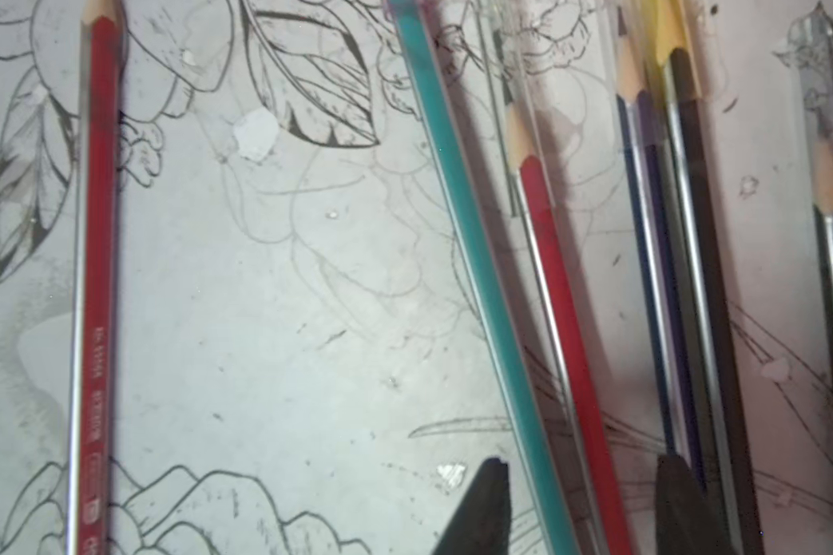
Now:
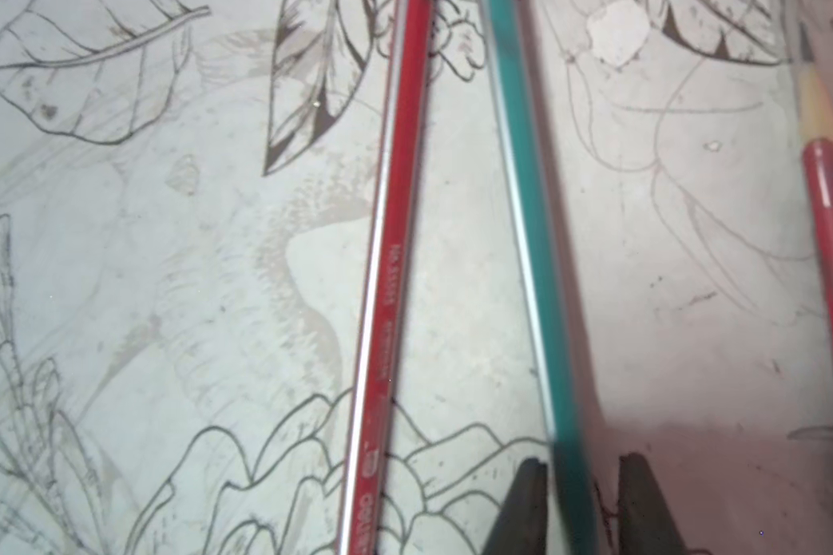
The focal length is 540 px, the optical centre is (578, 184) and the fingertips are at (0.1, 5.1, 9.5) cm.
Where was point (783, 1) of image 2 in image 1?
[372, 96]
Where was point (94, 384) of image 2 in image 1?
out of view
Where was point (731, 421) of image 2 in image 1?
[366, 431]
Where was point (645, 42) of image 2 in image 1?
[277, 140]
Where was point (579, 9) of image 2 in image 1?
[226, 120]
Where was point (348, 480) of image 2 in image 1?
[71, 528]
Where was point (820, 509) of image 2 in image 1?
[437, 490]
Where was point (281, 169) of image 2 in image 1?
[8, 278]
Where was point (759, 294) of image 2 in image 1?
[377, 326]
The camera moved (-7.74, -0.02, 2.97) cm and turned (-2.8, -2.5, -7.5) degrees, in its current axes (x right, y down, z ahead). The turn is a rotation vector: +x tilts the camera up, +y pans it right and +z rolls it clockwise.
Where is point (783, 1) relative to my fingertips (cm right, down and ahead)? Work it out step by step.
In image 1: (372, 96)
Lens distortion: small
With the camera's turn undone = (372, 96) rotated by (2.8, 2.5, 7.5) degrees = (411, 46)
Shift in x = 411 − 783 = -372 px
Pixels from centre = 411 − 578 = -167 px
Depth = (focal length × move right − pixels from centre × move ahead) / shift = (540 × (-7.74) − (-167) × 2.97) / (-372) = (-4179.6 − (-495.99)) / (-372) = -3683.61 / (-372) = 9.9 cm
Right of the camera ≈ 3.8 cm
Down from the camera ≈ -3.1 cm
From the fingertips = (right, down, depth) − fingertips = (3.8, -3.1, 9.9) − (0.1, 5.1, 9.5) = (3.7, -8.2, 0.4) cm
Would closing now pinch that exact spot? no
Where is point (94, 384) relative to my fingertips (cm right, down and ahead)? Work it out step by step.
In image 1: out of view, so can't triangulate
Estimated depth ≈ 12.0 cm
Right of the camera ≈ -10.8 cm
Down from the camera ≈ 4.2 cm
From the fingertips = (right, down, depth) − fingertips = (-10.8, 4.2, 12.0) − (0.1, 5.1, 9.5) = (-10.9, -0.9, 2.5) cm
Would closing now pinch that exact spot? no
